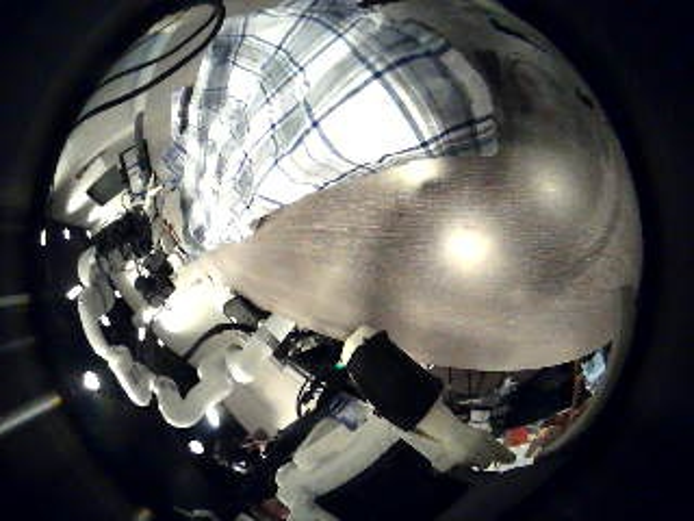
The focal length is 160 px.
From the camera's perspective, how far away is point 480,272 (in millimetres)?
104

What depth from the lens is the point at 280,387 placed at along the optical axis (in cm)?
343.5

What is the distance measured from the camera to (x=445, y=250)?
111 millimetres

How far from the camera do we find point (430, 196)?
0.095 metres

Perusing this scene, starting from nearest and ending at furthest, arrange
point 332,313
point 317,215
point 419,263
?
point 419,263 < point 317,215 < point 332,313

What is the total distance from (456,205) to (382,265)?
3.24 inches

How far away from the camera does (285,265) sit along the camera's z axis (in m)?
0.244

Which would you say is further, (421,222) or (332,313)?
(332,313)

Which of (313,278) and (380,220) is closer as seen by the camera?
(380,220)

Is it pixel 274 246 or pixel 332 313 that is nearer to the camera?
pixel 274 246

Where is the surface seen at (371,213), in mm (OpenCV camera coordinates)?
(24, -33, 125)

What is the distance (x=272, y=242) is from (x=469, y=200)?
8.95 inches

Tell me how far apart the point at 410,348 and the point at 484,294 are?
0.491ft

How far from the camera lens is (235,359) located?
412 mm

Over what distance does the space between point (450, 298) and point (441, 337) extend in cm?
7.3

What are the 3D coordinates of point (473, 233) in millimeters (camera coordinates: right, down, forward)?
(91, -16, 93)

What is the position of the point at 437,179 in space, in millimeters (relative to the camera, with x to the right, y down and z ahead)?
(59, -48, 87)

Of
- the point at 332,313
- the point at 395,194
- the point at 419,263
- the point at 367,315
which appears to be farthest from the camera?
the point at 332,313

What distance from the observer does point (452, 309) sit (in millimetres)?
138

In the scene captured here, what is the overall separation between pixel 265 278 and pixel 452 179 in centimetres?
34.1

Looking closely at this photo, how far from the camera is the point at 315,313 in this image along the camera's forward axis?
296mm

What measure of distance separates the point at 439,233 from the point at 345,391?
50.3 cm

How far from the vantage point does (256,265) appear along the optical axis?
0.999ft
